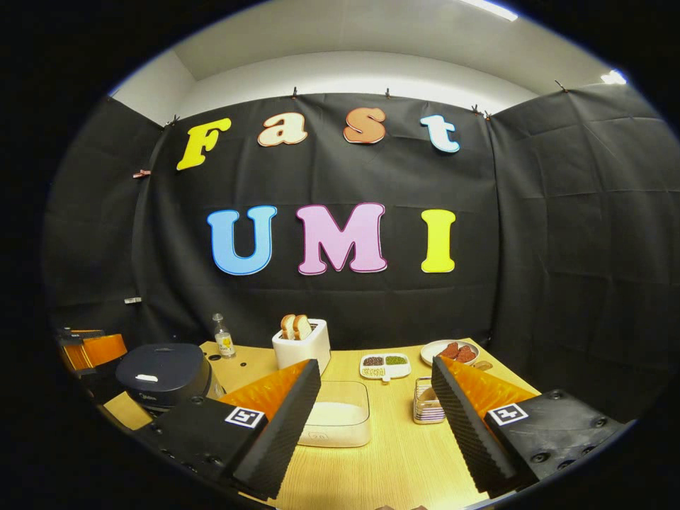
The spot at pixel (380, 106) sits 95 cm from the camera.
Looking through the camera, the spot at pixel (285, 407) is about 8 cm away.
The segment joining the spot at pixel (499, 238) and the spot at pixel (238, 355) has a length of 134 cm.
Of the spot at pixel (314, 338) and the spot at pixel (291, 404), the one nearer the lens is the spot at pixel (291, 404).
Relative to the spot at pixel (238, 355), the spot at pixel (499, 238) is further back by 22 cm.
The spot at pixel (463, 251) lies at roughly 93 cm from the camera.
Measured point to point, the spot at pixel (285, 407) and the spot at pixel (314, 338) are 56 cm apart.
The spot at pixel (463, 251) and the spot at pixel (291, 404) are 104 cm apart.
